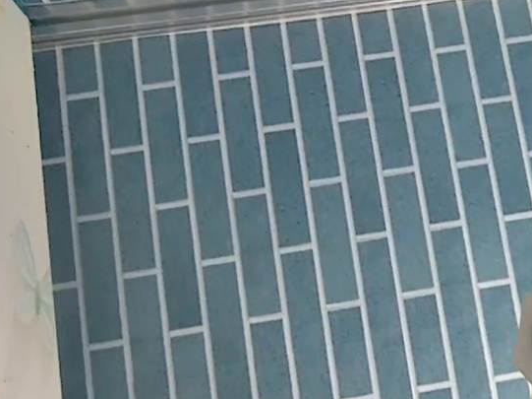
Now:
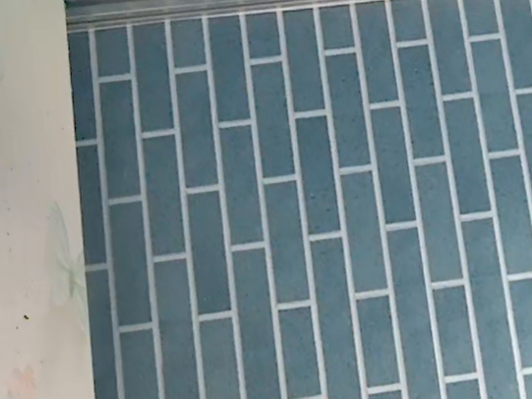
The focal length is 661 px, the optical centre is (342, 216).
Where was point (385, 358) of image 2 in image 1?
[358, 369]
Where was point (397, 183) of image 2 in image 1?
[367, 195]
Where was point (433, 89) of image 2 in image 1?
[400, 100]
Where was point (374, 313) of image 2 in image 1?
[345, 325]
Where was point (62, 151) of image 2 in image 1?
[27, 169]
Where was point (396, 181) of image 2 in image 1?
[366, 193]
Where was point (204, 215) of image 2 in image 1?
[174, 230]
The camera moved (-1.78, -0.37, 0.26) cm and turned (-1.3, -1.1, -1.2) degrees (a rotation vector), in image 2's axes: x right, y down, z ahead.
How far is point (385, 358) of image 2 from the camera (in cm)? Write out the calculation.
Match in image 1: (358, 369)
Lens distortion: small, but non-square pixels can throw off triangulation
Depth by eye: about 68.4 cm
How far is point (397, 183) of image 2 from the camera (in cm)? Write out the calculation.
Match in image 1: (367, 195)
Lens distortion: small
Without the rotation = (367, 195) rotated by (1.3, 1.1, 1.2) degrees = (380, 181)
Parallax in x = 380 - 397 = -17 px
Pixels from centre = 380 - 342 = 38 px
Depth = (focal length * move right - pixels from centre * move ahead) / parallax = (661 * (-1.78) - 38 * 0.26) / (-17) = (-1176.58 - 9.88) / (-17) = -1186.46 / (-17) = 69.8 cm
